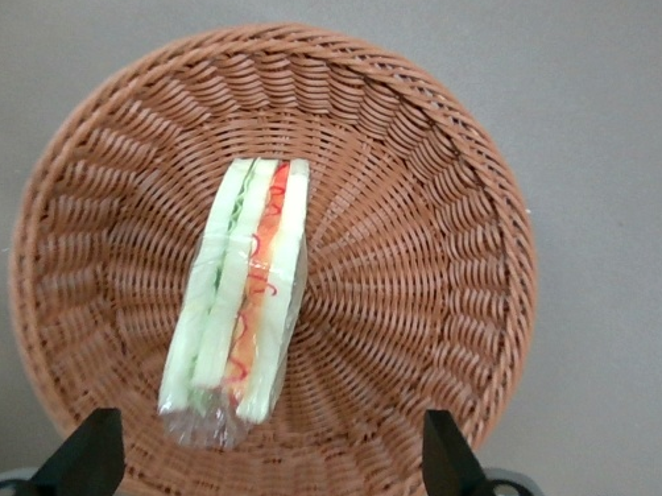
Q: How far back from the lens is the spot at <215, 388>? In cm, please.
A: 21.7 centimetres
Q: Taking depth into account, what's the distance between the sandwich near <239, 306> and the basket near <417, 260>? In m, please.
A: 0.131 metres
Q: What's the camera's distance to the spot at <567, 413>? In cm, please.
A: 35.6 centimetres
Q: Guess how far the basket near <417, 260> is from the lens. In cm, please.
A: 32.2 centimetres
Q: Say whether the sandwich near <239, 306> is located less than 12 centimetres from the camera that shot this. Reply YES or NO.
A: NO
